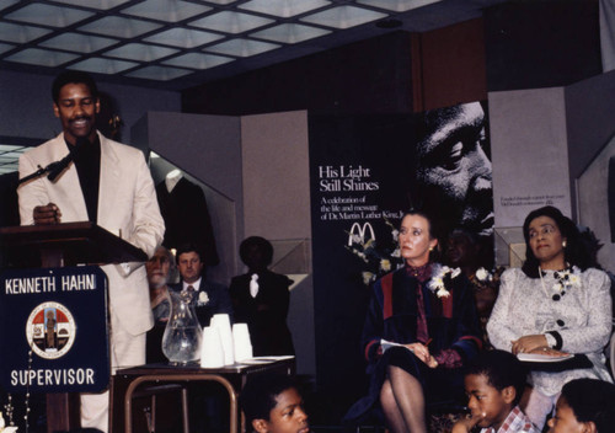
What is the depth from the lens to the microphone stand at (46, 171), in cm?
240.4
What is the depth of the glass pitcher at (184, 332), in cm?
312.9
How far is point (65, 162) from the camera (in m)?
2.397
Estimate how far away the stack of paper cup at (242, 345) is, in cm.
326.4
